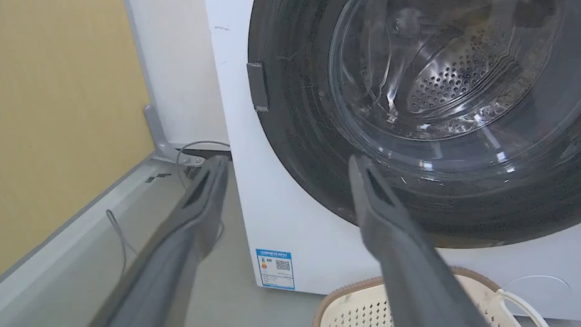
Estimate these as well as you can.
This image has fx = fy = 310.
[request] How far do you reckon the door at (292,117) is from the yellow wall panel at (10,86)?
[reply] 67 cm
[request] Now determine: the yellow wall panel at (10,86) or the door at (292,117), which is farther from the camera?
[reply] The yellow wall panel
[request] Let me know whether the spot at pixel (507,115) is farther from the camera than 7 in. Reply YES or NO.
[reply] YES
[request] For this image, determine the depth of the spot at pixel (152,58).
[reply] 102 cm
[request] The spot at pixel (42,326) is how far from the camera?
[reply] 66 cm
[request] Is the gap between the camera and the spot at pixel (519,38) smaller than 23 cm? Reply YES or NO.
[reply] NO
